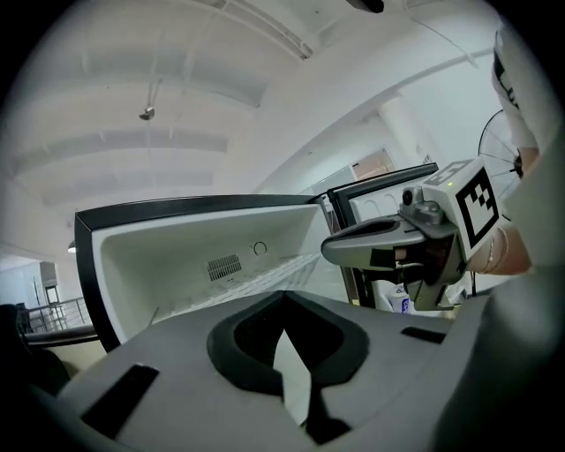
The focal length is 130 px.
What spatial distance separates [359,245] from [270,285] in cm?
16.2

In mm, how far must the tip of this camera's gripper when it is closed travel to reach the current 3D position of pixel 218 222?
121

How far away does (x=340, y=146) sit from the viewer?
2.920 metres

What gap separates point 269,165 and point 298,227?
2.081 meters

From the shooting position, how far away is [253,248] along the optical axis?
39.8 centimetres

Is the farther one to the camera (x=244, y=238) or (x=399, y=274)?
(x=244, y=238)

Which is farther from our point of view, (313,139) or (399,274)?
(313,139)

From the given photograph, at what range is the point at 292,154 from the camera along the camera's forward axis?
179.2cm

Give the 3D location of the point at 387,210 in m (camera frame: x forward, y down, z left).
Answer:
(0.277, -0.034, -0.258)

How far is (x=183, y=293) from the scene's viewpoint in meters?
0.241

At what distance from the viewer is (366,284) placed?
26.1 cm

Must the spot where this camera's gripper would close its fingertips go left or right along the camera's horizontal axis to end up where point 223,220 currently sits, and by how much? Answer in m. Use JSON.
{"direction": "left", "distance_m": 0.084}

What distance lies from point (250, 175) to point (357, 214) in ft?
8.659

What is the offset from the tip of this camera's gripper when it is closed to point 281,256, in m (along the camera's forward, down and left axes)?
(0.318, 0.051, 0.013)

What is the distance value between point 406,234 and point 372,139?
361.3cm

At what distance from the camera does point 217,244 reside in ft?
1.075

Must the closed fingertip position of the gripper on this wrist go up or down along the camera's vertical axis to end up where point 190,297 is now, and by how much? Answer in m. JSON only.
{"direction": "down", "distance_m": 0.115}

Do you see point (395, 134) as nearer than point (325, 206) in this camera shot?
No

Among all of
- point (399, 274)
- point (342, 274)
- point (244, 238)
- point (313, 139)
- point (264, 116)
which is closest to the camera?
point (399, 274)

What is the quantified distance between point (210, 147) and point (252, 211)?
140.13 inches

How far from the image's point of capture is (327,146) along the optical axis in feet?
9.366

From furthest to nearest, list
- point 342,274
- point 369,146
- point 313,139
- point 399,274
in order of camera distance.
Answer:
point 369,146 → point 313,139 → point 342,274 → point 399,274

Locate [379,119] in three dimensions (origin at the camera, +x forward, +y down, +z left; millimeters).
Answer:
(2179, -2409, -2208)

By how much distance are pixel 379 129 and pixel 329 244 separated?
12.202 ft

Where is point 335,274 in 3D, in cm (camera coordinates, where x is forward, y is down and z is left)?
(30.7, 12.3, -13.2)

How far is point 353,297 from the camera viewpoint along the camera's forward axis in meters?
0.292

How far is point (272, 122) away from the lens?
6.236ft
